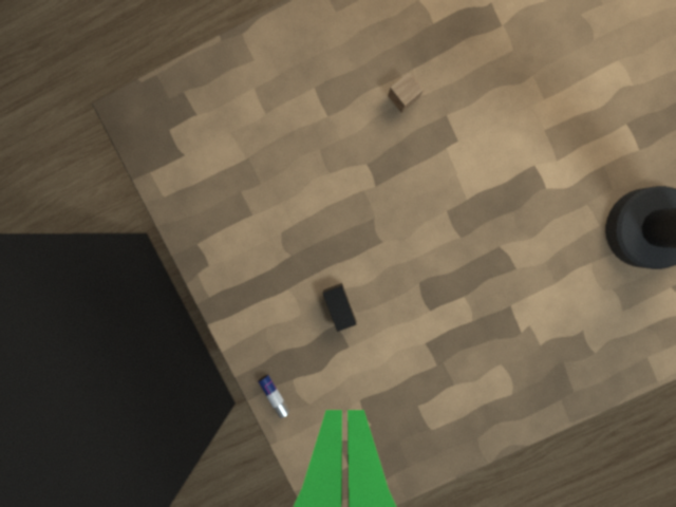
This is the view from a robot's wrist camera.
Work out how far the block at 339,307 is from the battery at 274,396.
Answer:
0.130 metres
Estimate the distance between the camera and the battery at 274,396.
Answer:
0.411 metres
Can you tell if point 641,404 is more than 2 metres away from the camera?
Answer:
No
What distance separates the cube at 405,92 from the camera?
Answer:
0.377 metres
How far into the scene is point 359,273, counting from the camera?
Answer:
0.414 metres
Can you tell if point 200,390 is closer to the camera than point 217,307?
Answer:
No
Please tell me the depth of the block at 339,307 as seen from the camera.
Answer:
0.393 metres
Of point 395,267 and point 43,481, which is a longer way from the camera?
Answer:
Point 43,481
